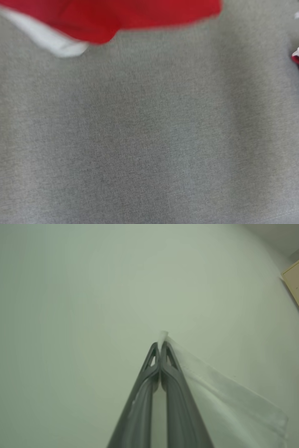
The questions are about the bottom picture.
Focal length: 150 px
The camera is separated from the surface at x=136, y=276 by 27 centimeters.
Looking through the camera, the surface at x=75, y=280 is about 27 centimeters away.
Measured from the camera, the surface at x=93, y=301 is 26 centimeters away.
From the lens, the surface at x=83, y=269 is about 27 centimeters away.
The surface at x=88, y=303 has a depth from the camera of 26 centimeters.
